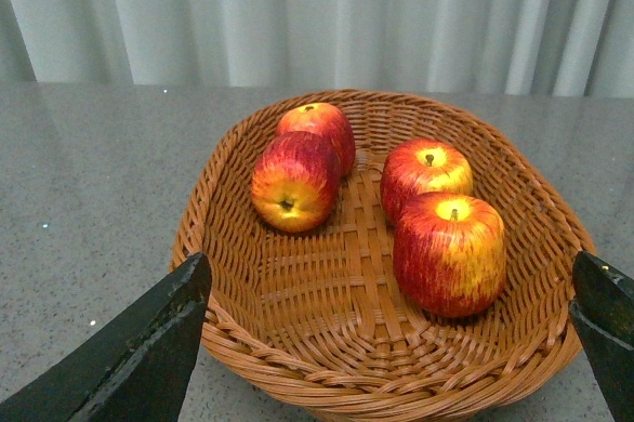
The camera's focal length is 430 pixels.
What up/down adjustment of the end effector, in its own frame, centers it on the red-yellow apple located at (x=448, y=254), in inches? Go 3.4 in down.
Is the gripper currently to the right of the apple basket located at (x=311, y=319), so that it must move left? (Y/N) Y
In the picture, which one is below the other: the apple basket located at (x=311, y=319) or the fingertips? The apple basket located at (x=311, y=319) appears below the fingertips in the picture.
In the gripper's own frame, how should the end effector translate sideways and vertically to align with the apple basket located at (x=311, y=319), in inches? Shift 1.2 in to the left and 5.5 in down.
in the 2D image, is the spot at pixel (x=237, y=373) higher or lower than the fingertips The spot at pixel (x=237, y=373) is lower in the 2D image.
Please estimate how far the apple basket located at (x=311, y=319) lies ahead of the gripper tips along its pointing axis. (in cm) Around 10.3 cm forward.
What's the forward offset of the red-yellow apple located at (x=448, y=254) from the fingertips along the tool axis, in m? Approx. 0.099 m.
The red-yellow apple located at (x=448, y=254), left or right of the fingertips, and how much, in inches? Approximately 1.8 in to the right.
